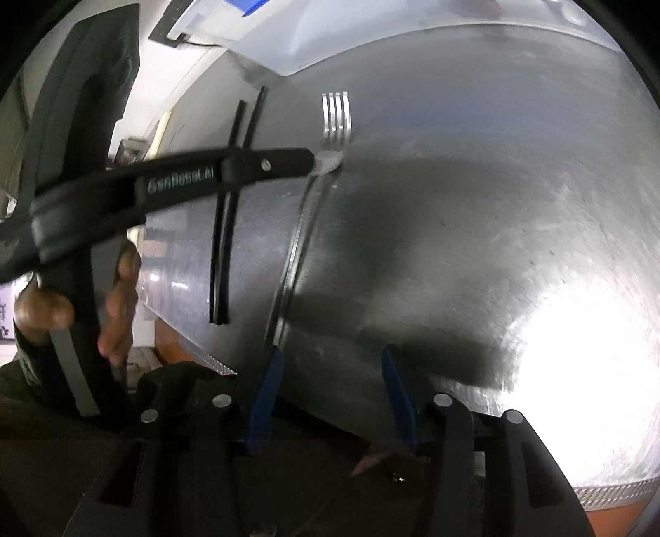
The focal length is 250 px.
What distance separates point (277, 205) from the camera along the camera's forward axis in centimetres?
24.9

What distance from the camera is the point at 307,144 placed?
23.5cm

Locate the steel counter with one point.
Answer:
(495, 206)

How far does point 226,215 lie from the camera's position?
0.292 metres

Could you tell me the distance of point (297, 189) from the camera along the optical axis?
0.236 m
